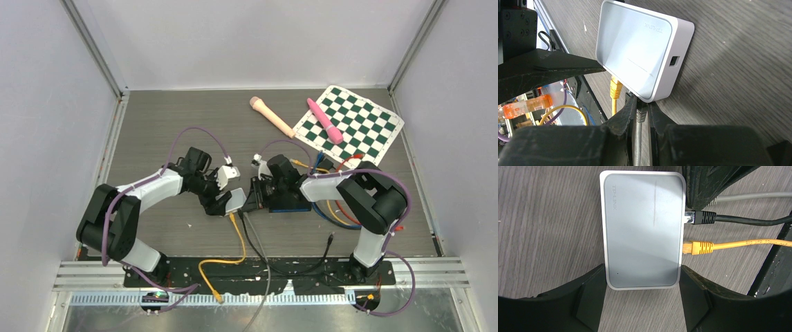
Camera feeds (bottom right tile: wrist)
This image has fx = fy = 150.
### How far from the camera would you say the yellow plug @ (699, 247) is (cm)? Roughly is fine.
14 centimeters

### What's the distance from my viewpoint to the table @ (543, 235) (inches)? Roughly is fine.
5 inches

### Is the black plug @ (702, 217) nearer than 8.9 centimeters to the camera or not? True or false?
false

